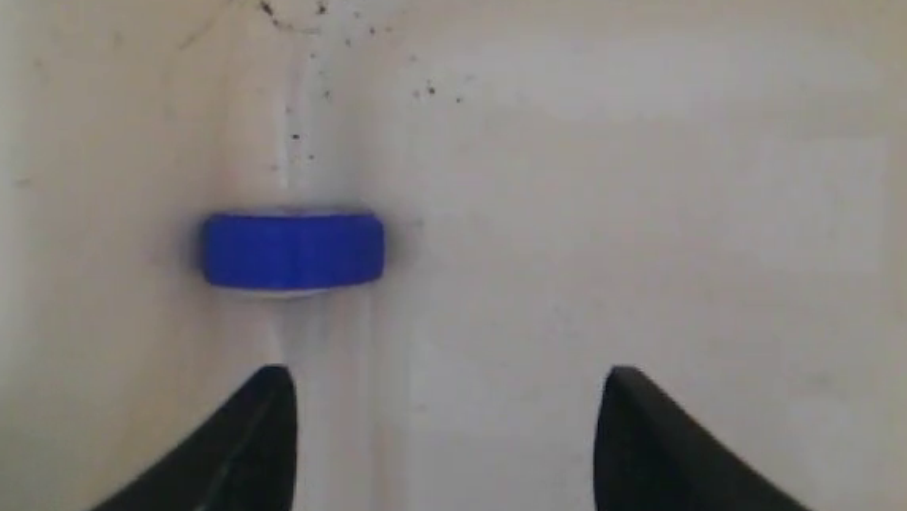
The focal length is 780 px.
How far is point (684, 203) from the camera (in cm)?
14.3
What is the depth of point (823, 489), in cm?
14.2
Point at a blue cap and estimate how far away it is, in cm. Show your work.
Location: (275, 253)
Endpoints: (202, 252), (384, 252)
Size in the image = 384 − 202 = 182 px
True size ≈ 3.4 cm
Depth = focal length × true size / size in the image = 780 × 3.4 / 182 = 14.6 cm
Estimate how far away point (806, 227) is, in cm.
13.9
